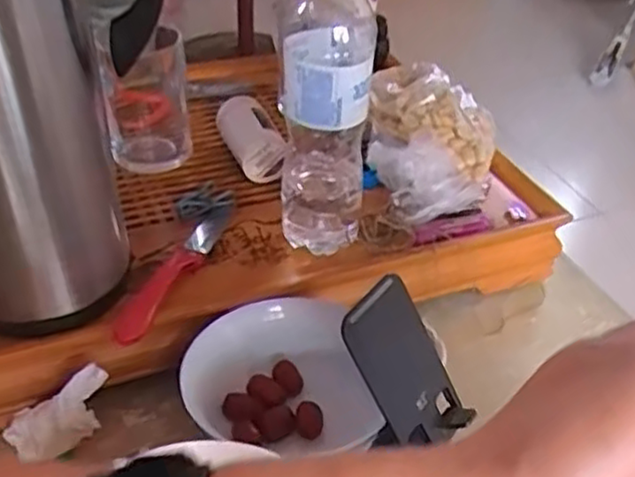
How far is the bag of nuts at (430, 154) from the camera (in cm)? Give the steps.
Edges: (418, 63), (418, 226)
Physical size parallel to the image plane ≈ 15.1 cm
Size in the image = 226 − 63 = 163 px
Focal length ≈ 700 px
Depth = focal length × physical size ÷ size in the image = 700 × 15.1 ÷ 163 = 64.8 cm
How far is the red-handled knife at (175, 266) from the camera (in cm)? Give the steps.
Edges: (231, 199), (115, 342)
Physical size parallel to the image plane ≈ 14.4 cm
Size in the image = √((231 − 115)² + (342 − 199)²) = 184 px
Depth = focal length × physical size ÷ size in the image = 700 × 14.4 ÷ 184 = 54.8 cm
